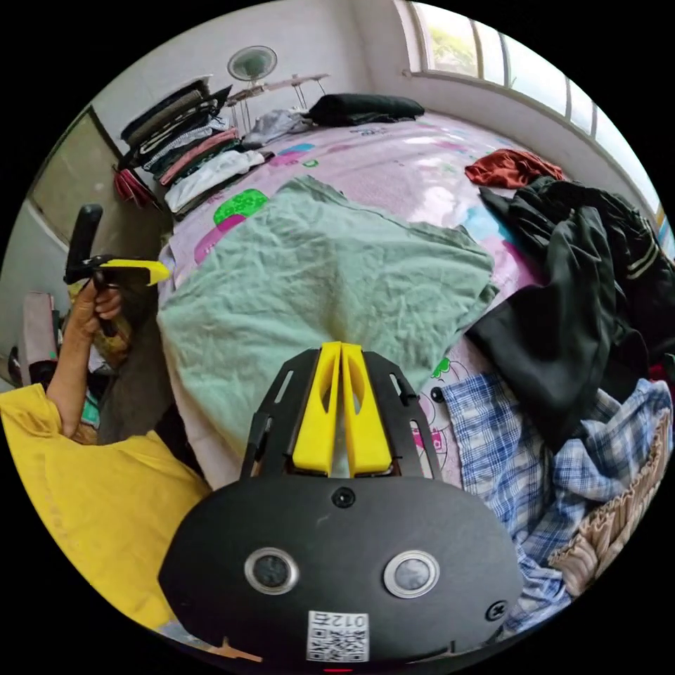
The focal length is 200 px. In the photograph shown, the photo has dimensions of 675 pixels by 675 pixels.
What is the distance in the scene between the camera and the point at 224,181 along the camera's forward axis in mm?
537

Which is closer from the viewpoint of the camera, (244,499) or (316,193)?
(244,499)

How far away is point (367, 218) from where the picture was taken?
318 millimetres

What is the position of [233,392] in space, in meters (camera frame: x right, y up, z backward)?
(-0.125, -0.059, -0.220)

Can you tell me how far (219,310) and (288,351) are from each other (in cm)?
12.7

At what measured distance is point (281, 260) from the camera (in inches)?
10.98

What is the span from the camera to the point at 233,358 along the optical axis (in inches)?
9.17

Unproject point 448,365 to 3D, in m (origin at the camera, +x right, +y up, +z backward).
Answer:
(0.143, -0.027, -0.229)

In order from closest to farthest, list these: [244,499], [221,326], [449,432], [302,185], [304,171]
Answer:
[244,499] → [449,432] → [221,326] → [302,185] → [304,171]

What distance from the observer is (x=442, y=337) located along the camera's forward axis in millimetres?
207

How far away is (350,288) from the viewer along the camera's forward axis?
0.785ft

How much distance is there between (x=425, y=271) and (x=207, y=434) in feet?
1.240

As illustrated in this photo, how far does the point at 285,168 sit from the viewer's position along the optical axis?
0.493m

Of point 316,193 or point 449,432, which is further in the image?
point 316,193

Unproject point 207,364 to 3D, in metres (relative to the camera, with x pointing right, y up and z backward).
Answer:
(-0.175, -0.028, -0.237)

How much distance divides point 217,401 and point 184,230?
578 millimetres

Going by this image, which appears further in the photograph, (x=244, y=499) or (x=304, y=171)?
(x=304, y=171)

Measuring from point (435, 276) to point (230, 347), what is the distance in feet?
0.939

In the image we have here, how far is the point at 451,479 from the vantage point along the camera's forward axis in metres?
0.174

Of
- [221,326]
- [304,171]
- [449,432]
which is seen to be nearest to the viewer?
[449,432]

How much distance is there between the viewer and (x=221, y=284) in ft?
0.902

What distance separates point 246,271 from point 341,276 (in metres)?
0.152

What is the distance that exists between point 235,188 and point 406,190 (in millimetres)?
568
